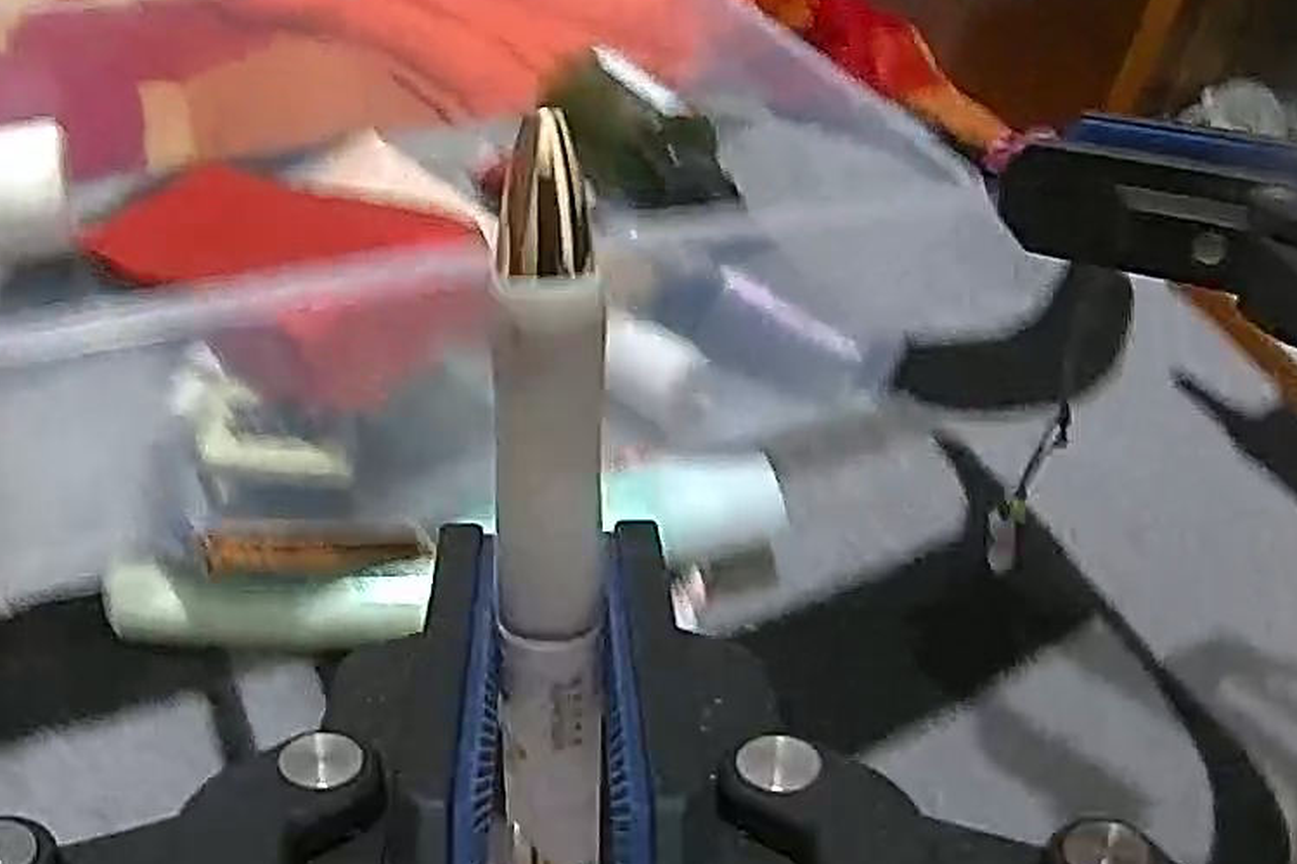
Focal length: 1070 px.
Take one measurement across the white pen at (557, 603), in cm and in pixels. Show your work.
Physical span ~ 1.1 cm
Edges: (497, 602), (603, 604)
Span in pixels = sqrt((603 - 497)**2 + (604 - 602)**2) = 106 px
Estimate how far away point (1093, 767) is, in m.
0.20
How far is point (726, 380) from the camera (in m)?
0.26
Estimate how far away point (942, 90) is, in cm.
77.2
